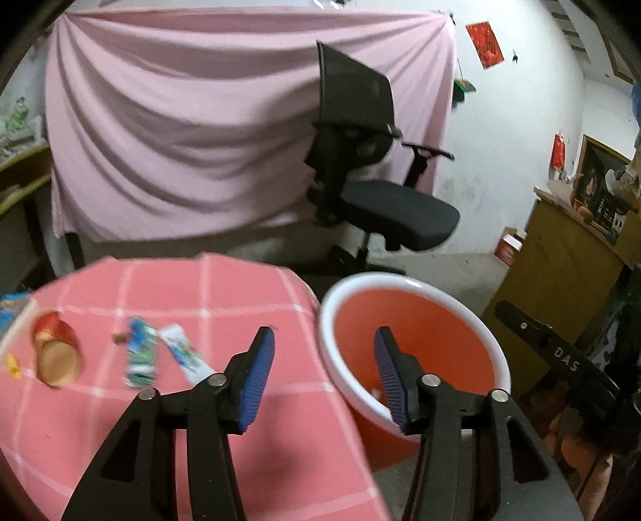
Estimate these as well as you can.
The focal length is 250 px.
Prompt: From where this photo was taken, how far away is the surface at column 488, row 267 (cm)? No need to be exact.
Response: ~171 centimeters

Prompt: What's the range from the camera to the surface at column 401, row 421 (cm)? No need to be exact.
Response: ~7 centimeters

Prompt: Please report the distance between the lens and the surface at column 123, row 319. Give it in cm. No need to be exact.
Response: ~20 centimeters

Prompt: which is nearer, the surface at column 126, row 357 or the surface at column 167, row 215
Response: the surface at column 126, row 357

Prompt: Work out which of the surface at column 499, row 360 and the surface at column 149, row 359 is closer to the camera.
Response: the surface at column 149, row 359

Prompt: Next, the distance between the surface at column 126, row 357 and the surface at column 123, row 319. Give it in cm. No need to be exact.
Response: ~5 centimeters

Prompt: How far does the surface at column 167, row 215 sit from the surface at column 149, row 359 (cm)? No need to be exact.
Response: ~85 centimeters

